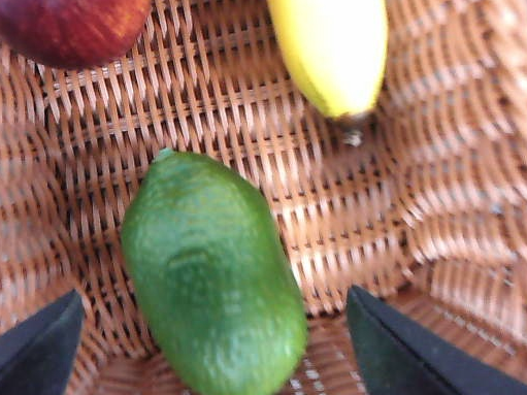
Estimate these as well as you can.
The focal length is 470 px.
Suppose the yellow banana is moved to where the avocado now sits. Which way does it go in the image, left or right?
Answer: Left.
Nudge the avocado a little leftward in the picture: are the yellow banana and the avocado then closer together or further apart?
Answer: Further apart.
Suppose the gripper picks items starting from the bottom of the frame and working up. Which of the avocado or the yellow banana does it pick first?
Answer: The avocado.
Would taping a card over the left half of the image leave the wicker basket at (x=456, y=200) mostly uncovered?
Answer: Yes.
Going from the top of the image toward the bottom, which do you get to later: the avocado or the yellow banana?
Answer: The avocado.
